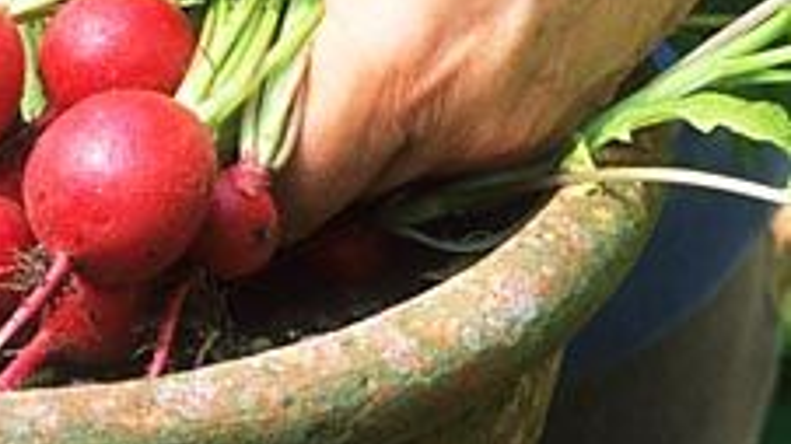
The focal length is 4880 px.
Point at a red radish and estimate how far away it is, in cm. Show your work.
Pixel: (120, 183)
Endpoints: (71, 263), (173, 99)
Span in pixels = √((173 - 71)² + (263 - 99)²) = 193 px
Actual span ≈ 4.0 cm
Distance from the camera = focal length · actual span / span in pixels = 4880 · 4.0 / 193 = 101.1 cm
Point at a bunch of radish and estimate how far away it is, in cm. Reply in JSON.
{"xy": [40, 197], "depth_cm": 102.9}
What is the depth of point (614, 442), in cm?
133.9
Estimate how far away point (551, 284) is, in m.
1.027
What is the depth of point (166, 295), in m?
1.054
